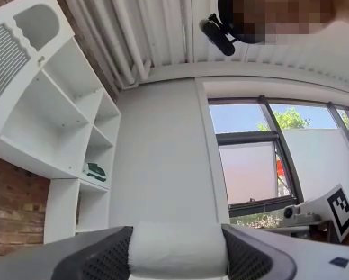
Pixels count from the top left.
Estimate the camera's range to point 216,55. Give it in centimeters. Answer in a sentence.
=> Looking through the camera, point 216,55 is about 171 centimeters away.
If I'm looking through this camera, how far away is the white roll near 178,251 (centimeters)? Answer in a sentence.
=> The white roll near 178,251 has a depth from the camera of 8 centimeters.
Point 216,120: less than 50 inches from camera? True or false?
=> False.
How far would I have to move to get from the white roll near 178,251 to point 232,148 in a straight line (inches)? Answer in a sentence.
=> The distance separating the white roll near 178,251 and point 232,148 is roughly 66 inches.
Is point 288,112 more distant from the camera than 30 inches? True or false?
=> True.
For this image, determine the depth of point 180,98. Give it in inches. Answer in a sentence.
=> Along the camera's viewing axis, point 180,98 is 65 inches out.
